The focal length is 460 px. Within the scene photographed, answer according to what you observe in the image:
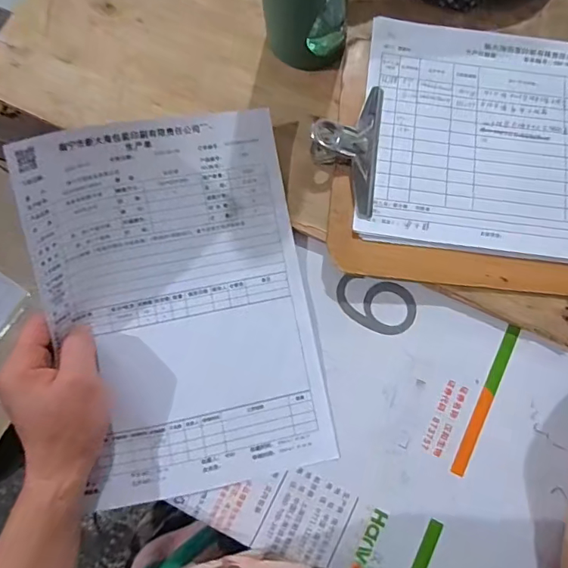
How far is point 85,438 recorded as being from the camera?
33.6cm

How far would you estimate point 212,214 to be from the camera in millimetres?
385

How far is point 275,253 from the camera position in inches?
15.37

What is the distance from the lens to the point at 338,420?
369 mm

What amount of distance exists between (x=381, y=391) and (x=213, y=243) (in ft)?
0.61

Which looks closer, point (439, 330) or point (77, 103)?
point (439, 330)

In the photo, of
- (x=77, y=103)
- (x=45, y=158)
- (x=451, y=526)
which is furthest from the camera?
(x=77, y=103)

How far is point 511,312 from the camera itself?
0.36 metres

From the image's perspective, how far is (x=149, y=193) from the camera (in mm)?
374

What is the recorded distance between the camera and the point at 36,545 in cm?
32.7

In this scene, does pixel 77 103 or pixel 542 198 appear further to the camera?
pixel 77 103

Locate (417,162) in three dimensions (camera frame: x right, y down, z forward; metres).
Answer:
(0.116, -0.106, 0.379)

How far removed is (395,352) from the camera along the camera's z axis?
37.5 centimetres

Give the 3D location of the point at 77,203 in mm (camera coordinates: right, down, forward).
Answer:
(-148, -59, 342)

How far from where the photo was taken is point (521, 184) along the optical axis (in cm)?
36.9

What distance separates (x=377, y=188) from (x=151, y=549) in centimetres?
41.7

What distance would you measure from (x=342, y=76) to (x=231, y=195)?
5.89 inches

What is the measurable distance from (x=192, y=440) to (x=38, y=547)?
11.2 centimetres

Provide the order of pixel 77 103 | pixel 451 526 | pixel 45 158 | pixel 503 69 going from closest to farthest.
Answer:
pixel 45 158, pixel 451 526, pixel 503 69, pixel 77 103

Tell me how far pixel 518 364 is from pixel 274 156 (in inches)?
10.57

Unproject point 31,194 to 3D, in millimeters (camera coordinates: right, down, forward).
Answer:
(-161, -58, 307)

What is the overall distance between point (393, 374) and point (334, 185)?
16.5cm

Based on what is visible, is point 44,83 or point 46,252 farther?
point 44,83
